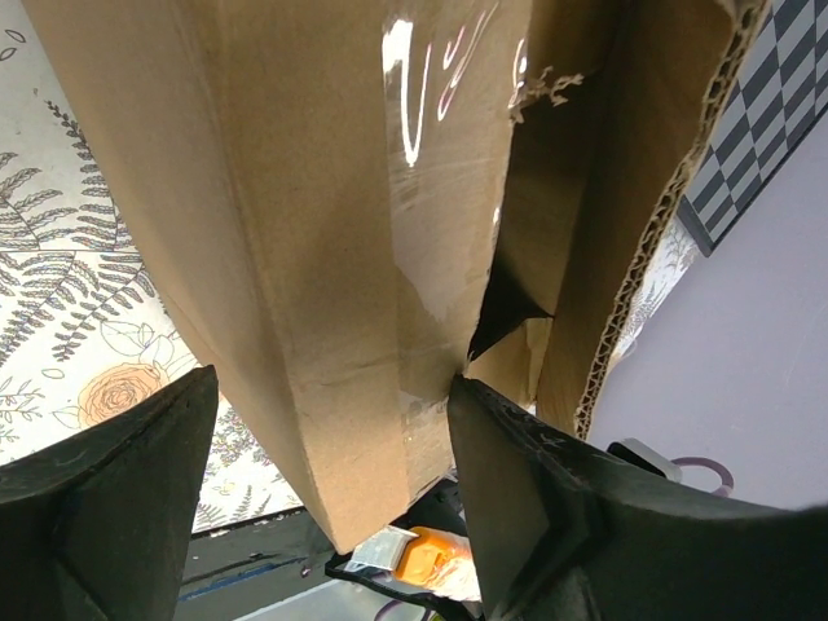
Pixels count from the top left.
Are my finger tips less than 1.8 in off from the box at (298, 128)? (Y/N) N
